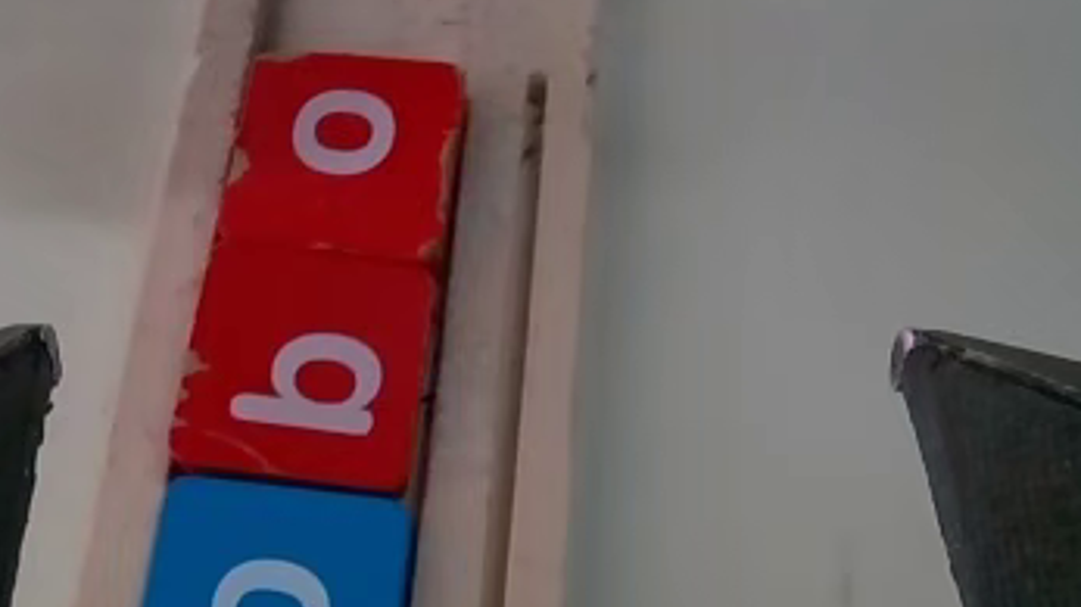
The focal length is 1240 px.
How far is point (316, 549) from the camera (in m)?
0.148
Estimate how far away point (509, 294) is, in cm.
16.7
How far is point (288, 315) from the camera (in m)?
0.161
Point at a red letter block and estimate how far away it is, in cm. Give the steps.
Pixel: (344, 166)
Endpoints: (238, 139), (451, 165)
Apparent size = sqrt((451 - 238)^2 + (165 - 139)^2) = 215 px
True size: about 3.0 cm
Distance from the camera = focal length * true size / apparent size = 1240 * 3.0 / 215 = 17.3 cm
